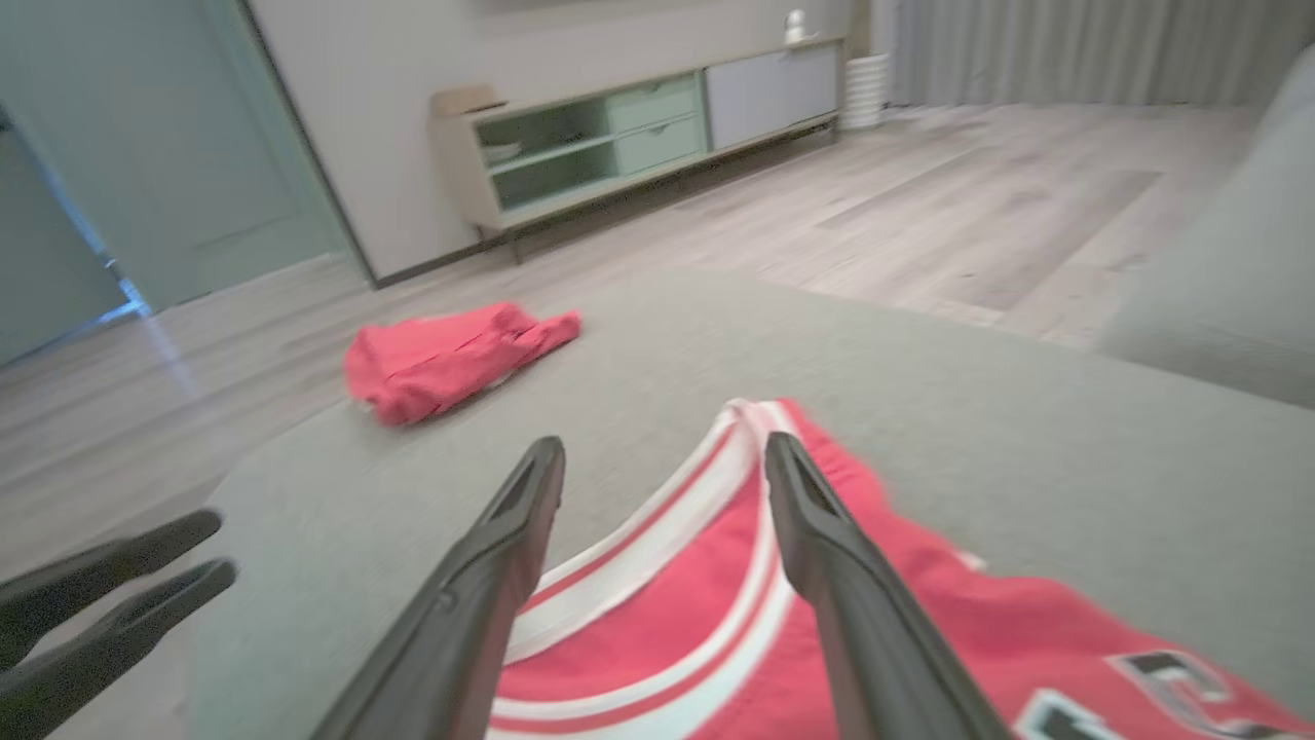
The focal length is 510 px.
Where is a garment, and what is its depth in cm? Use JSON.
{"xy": [417, 363], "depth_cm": 34.8}
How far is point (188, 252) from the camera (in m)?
2.21
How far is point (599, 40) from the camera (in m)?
2.05
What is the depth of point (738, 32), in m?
2.40
